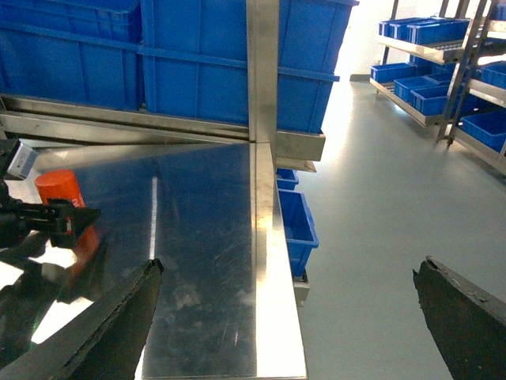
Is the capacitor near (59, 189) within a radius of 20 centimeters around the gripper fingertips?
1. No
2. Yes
1.
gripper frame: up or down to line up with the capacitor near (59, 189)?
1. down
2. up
1.
